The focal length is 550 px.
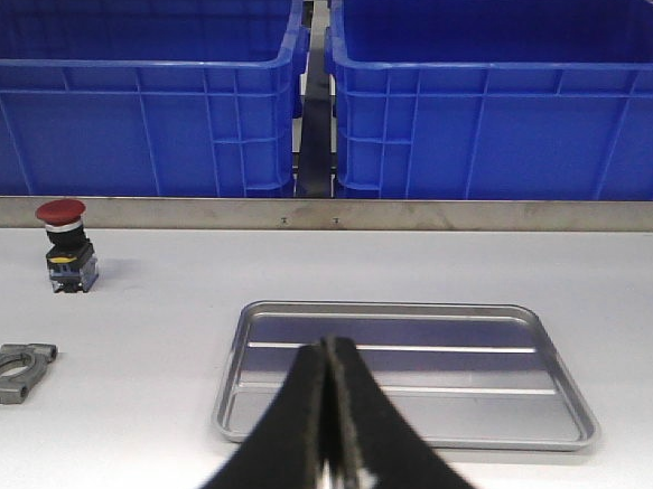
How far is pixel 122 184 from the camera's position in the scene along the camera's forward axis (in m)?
0.590

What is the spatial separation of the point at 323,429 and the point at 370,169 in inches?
19.88

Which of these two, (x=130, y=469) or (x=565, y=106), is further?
(x=565, y=106)

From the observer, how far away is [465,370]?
40.0 centimetres

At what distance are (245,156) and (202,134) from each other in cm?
4.8

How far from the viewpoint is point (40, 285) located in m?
0.498

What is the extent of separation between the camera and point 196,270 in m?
0.524

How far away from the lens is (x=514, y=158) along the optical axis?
0.566m

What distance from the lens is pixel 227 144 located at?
1.836 ft

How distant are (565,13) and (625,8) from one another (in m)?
0.076

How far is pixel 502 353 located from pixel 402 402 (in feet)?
0.315

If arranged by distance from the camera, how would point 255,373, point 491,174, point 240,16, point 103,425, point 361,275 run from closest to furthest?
point 103,425
point 255,373
point 361,275
point 491,174
point 240,16

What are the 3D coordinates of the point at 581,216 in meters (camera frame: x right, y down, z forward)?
(0.269, -0.030, 0.590)

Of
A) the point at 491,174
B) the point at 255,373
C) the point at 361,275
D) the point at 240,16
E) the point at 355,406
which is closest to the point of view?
the point at 355,406

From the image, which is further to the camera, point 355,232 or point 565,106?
point 355,232

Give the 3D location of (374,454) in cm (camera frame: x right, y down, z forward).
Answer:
(0.6, 2.8, 7.4)

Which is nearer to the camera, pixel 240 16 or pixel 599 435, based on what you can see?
pixel 599 435

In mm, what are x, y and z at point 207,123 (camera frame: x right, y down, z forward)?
(-118, -121, 546)

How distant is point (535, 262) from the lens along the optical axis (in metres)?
0.540

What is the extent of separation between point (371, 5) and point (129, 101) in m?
0.393

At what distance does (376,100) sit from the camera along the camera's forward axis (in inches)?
20.87

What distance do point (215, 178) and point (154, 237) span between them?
0.090 meters

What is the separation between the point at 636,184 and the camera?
58.1cm
